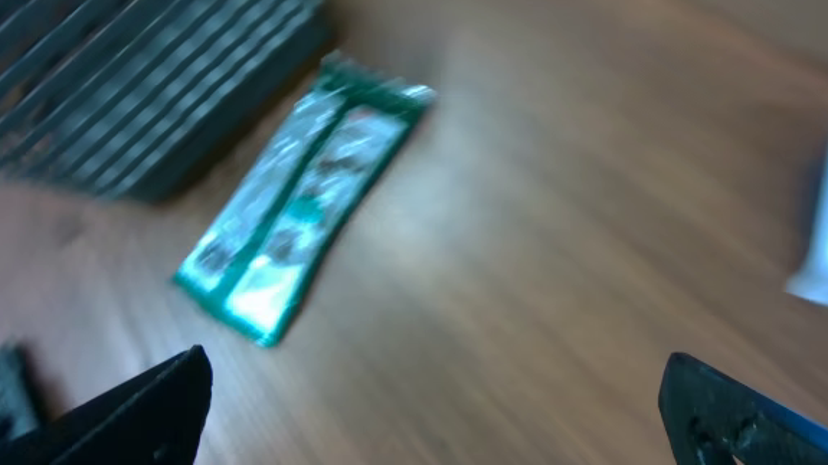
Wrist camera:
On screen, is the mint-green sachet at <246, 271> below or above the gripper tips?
Above
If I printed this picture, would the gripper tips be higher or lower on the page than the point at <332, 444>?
Higher
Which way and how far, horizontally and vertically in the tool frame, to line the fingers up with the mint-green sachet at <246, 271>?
Left by 7.3 in, then down by 6.9 in
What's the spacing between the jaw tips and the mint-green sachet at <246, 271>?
Roughly 15.8 in
